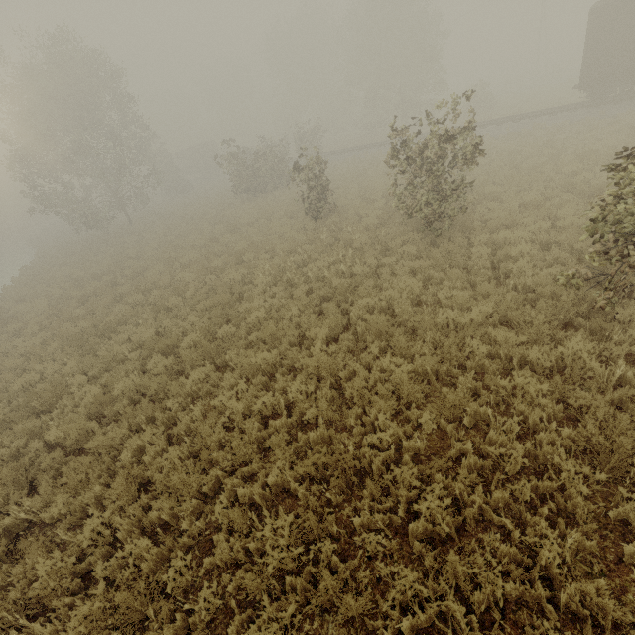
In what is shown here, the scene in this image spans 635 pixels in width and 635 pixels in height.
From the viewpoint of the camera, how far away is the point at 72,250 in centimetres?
3020

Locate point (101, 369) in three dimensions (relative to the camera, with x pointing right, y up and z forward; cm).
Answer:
(-643, -155, 946)

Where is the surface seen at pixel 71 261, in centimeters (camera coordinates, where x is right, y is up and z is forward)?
(-1876, 428, 2425)

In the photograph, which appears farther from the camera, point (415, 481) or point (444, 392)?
point (444, 392)

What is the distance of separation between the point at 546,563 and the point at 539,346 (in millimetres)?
3422

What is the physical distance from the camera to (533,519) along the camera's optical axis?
149 inches

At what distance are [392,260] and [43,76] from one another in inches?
1146

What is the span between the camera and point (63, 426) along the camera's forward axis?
23.4ft

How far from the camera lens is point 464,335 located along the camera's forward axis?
632 cm

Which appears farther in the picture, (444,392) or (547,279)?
(547,279)

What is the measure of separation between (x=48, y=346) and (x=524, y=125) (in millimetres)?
29170

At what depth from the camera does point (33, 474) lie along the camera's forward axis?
677cm

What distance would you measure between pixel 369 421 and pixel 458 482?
1620mm

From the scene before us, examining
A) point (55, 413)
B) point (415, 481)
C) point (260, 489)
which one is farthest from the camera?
point (55, 413)

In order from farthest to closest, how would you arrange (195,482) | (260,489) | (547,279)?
(547,279), (195,482), (260,489)

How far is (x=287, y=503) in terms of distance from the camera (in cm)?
491

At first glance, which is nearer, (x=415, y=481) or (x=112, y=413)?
(x=415, y=481)

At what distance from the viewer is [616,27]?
54.2 ft

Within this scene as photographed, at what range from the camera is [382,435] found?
5.00 meters

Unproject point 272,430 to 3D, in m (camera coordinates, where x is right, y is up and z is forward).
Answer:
(-0.87, -2.17, 6.13)

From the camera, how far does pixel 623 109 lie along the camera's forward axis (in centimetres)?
1764
